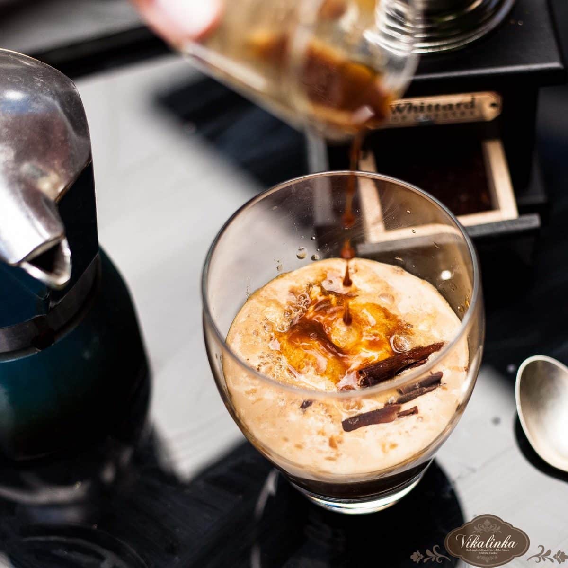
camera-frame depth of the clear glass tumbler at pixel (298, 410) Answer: 0.337 metres
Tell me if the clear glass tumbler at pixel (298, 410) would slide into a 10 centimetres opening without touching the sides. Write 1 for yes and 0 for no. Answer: 1
